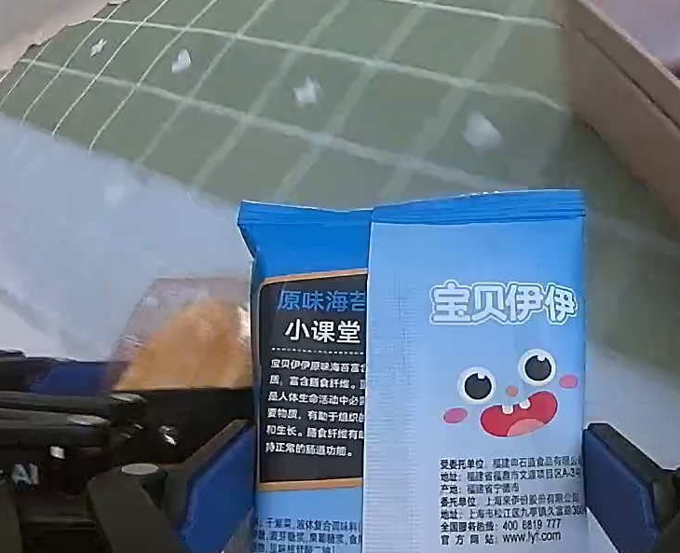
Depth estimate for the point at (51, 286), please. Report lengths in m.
~0.331 m
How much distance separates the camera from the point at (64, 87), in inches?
~16.8 in
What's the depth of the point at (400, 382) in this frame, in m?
~0.125 m
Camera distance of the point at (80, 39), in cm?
~45.3 cm
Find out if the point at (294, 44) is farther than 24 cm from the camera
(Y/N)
Y
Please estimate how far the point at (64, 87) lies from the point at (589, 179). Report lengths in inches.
~13.6 in
